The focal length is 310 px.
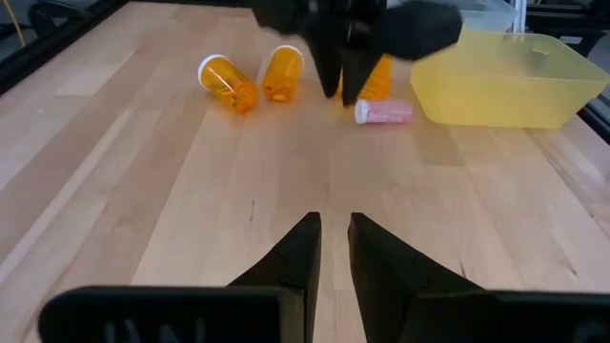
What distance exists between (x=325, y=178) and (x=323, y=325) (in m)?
0.134

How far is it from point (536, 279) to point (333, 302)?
15.6cm

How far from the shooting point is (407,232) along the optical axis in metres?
0.254

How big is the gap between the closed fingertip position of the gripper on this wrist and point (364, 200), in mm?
172

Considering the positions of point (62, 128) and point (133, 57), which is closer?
point (62, 128)

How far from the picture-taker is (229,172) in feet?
0.956

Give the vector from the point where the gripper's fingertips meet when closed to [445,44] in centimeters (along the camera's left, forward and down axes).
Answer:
(-8.8, 10.9, -11.2)

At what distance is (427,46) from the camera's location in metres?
0.209

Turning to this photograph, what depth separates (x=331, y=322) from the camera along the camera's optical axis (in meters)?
0.199

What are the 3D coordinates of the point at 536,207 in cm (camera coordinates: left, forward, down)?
(-21.1, 28.2, 3.0)

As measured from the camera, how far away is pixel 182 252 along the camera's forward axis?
0.229m

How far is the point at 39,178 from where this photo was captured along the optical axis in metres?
0.273

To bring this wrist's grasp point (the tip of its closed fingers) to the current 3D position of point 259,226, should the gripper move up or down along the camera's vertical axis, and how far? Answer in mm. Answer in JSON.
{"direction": "down", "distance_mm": 23}

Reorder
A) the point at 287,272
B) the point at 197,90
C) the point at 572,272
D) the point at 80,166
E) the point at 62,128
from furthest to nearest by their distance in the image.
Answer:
the point at 197,90, the point at 62,128, the point at 80,166, the point at 572,272, the point at 287,272

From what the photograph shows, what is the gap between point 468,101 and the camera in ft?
1.107

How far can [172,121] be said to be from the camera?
343 mm

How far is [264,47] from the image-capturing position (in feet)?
1.621

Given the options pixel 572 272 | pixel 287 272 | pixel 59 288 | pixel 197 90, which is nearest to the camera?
pixel 287 272

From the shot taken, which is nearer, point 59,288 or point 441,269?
point 441,269

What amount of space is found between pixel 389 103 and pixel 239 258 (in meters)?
0.234

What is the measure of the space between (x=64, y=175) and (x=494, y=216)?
1.269ft

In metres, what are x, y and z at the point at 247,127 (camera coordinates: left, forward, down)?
(0.067, 0.343, -0.053)

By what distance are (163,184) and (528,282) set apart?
1.006 ft

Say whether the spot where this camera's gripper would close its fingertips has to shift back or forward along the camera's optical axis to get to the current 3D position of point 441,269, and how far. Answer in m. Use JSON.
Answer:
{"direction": "back", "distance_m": 0.044}

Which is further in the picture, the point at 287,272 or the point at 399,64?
the point at 399,64

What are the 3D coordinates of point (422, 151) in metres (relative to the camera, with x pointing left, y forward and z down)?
(-0.124, 0.332, -0.025)

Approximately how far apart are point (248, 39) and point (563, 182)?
47.3cm
